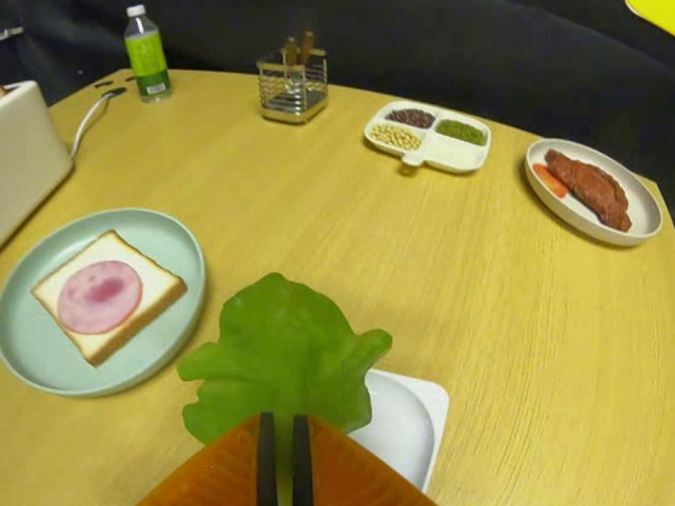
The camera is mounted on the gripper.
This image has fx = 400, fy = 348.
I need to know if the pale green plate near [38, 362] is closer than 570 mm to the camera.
yes

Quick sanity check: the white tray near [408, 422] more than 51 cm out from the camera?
no

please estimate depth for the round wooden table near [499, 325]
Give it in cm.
29.0 cm

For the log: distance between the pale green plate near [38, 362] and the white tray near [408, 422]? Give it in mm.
277 mm

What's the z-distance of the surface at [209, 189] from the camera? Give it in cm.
40.9 cm

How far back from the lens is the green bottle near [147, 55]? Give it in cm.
53.4 cm

